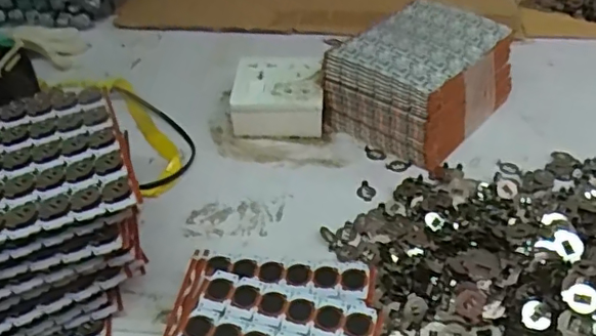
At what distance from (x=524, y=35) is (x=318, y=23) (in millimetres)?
260

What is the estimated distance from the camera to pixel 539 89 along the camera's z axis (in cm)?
62.6

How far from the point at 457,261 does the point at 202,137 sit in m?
0.28

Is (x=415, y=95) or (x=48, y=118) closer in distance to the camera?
(x=48, y=118)

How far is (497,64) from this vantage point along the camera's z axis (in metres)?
0.56

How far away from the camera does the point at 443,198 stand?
1.549ft

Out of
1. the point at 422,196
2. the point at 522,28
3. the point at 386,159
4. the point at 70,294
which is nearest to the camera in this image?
the point at 70,294

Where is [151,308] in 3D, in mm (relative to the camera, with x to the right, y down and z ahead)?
(-104, 99, 412)

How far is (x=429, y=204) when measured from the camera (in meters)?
0.47

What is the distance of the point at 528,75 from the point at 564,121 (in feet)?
0.27

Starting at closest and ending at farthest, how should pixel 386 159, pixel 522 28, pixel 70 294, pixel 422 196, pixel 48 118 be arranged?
pixel 70 294 → pixel 48 118 → pixel 422 196 → pixel 386 159 → pixel 522 28

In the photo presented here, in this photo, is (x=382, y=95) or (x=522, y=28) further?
(x=522, y=28)

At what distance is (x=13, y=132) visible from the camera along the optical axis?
40.7 centimetres

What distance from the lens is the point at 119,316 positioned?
402mm

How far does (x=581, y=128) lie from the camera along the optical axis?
574 millimetres

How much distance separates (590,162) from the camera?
20.28 inches

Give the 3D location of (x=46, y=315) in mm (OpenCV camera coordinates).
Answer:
(-160, 94, 372)

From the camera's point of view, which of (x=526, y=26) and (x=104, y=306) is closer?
(x=104, y=306)

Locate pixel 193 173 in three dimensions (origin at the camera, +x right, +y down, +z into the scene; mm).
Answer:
(-95, 5, 526)

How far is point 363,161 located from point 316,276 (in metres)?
0.17

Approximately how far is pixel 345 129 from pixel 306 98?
5.0 cm

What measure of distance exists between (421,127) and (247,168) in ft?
0.52

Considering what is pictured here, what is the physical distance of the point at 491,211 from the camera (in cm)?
44.6
